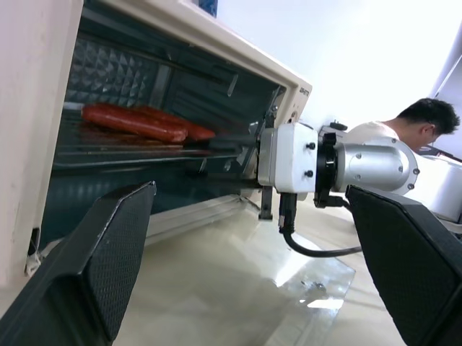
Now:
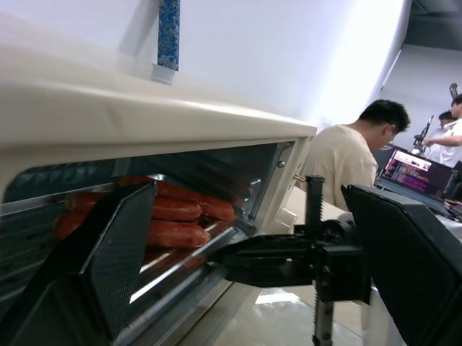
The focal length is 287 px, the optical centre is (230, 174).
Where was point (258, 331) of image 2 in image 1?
[252, 242]
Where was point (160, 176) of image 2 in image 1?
hidden
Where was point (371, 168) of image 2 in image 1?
hidden
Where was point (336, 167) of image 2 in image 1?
hidden
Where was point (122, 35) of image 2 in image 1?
hidden
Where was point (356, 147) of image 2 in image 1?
hidden
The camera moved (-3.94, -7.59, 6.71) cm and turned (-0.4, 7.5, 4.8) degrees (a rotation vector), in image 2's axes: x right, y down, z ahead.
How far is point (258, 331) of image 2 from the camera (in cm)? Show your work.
In image 1: (252, 242)
Lens distortion: small
Corrected for the turn = (252, 242) rotated by (0.4, -7.5, -4.8) degrees = (220, 239)
Shift in y = 239 − 331 = -92 px
Pixels from centre = 239 − 174 = 65 px
Depth = (focal length × move down − pixels from centre × move ahead) / shift = (287 × (-7.59) − 65 × 6.71) / (-92) = (-2178.33 − 436.15) / (-92) = -2614.48 / (-92) = 28.4 cm
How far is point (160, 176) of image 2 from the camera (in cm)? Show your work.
In image 1: hidden, so can't triangulate
Depth ≈ 34.1 cm
